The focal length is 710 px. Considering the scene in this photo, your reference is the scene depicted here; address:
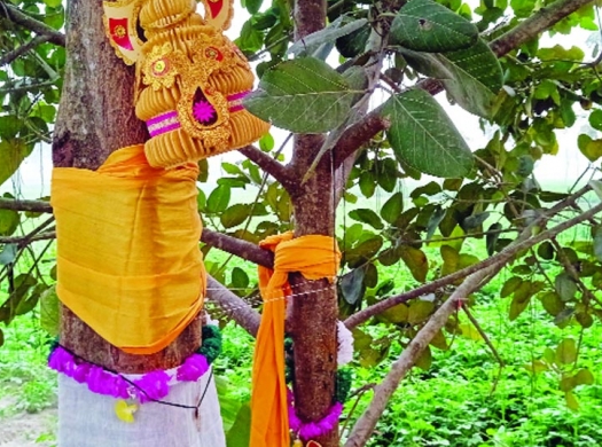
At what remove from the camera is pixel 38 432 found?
258 cm

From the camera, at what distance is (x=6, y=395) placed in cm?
287

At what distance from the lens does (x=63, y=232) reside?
1.67 ft

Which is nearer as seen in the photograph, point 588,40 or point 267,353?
point 267,353

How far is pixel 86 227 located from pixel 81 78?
0.10m

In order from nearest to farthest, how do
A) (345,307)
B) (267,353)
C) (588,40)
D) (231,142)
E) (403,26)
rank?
(403,26)
(231,142)
(267,353)
(345,307)
(588,40)

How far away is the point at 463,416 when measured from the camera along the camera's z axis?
260 cm

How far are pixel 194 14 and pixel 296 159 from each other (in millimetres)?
242

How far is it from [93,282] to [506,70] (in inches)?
20.9

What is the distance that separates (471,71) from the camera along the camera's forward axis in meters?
0.44

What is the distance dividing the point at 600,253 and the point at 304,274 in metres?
0.30

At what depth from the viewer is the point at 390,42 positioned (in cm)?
41

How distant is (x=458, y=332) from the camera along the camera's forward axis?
1.03 m

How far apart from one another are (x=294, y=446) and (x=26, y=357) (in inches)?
105

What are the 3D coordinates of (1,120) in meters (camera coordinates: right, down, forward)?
(-0.30, -0.10, 0.71)

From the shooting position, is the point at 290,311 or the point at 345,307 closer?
the point at 290,311

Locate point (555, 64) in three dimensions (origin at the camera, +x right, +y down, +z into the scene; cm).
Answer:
(34, -21, 93)

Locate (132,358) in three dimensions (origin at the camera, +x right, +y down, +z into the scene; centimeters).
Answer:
(-12, 10, 52)

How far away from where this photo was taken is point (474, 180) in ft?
3.20

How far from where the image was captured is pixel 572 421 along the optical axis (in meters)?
2.45

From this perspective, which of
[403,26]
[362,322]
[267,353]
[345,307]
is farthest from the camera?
[345,307]

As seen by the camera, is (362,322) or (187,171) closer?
(187,171)

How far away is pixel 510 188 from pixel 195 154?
603 mm
